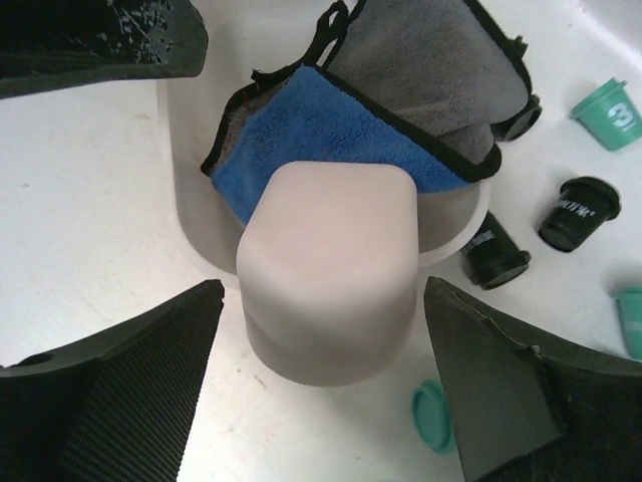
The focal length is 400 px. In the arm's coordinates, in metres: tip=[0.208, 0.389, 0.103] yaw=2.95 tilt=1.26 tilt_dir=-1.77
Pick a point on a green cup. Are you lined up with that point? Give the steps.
Green cup: pixel (607, 112)
Spot straight below the gripper: (308, 290)
Error right in the image ≈ 0.203 m
Error up in the image ≈ 0.143 m
Image right, in the arm's axes = (cos(yaw), sin(yaw)) = (cos(2.95), sin(2.95)) = (-0.982, 0.190)
Image up, in the arm's axes = (-sin(yaw), cos(yaw)) = (-0.190, -0.982)
Move = error right × image right + error up × image up = 0.203 × (-0.982, 0.190) + 0.143 × (-0.190, -0.982) = (-0.227, -0.102) m
Target = tip + move = (0.208, 0.389) + (-0.227, -0.102) = (-0.019, 0.287) m
Length of the move = √((-0.227)² + (-0.102)²) = 0.249 m
Lined up (within 0.02 m)? 0.249 ≥ 0.02, so no
